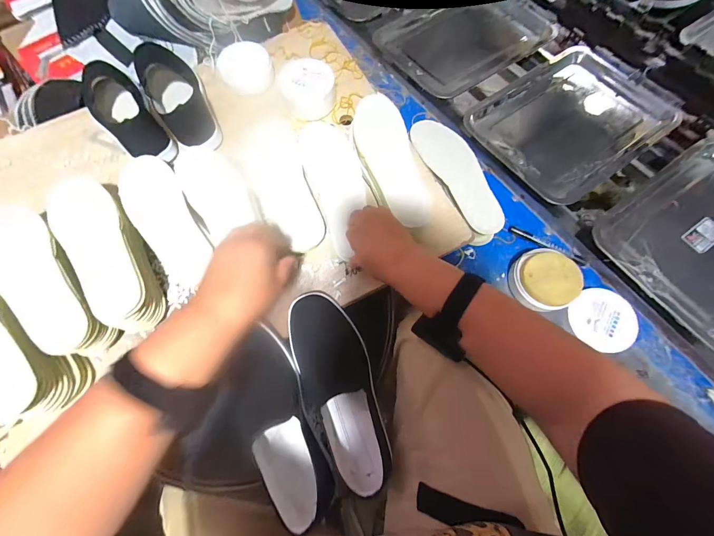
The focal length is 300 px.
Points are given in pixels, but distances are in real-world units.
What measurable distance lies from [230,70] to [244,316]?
55.0 centimetres

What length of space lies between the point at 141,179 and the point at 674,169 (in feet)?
3.078

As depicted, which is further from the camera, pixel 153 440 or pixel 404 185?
pixel 404 185

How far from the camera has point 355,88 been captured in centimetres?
61.5

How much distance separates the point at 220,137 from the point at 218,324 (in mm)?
436

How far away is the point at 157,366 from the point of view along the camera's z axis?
0.768ft

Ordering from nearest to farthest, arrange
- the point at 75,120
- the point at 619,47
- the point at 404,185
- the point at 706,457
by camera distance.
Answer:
the point at 706,457, the point at 404,185, the point at 75,120, the point at 619,47

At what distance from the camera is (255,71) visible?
1.928 feet

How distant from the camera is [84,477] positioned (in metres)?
0.203

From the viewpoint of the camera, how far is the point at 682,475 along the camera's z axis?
20.2cm

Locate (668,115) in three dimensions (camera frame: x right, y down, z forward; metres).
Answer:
(0.622, -0.304, 0.599)

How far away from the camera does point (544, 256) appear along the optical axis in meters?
0.499

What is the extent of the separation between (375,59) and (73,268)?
2.463 ft

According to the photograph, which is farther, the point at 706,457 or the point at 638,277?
the point at 638,277

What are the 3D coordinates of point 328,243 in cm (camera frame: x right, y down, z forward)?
(-4.7, -4.1, 49.9)

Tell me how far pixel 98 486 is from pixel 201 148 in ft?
1.606

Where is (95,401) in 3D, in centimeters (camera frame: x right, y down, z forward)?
(-19.2, 9.8, 22.1)

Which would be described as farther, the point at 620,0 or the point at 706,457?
the point at 620,0

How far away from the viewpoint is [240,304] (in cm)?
28.4

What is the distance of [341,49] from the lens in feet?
2.097

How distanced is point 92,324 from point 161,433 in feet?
0.874

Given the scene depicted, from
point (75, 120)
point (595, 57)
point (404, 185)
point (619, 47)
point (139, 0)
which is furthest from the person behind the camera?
point (619, 47)

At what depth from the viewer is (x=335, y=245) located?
1.636ft
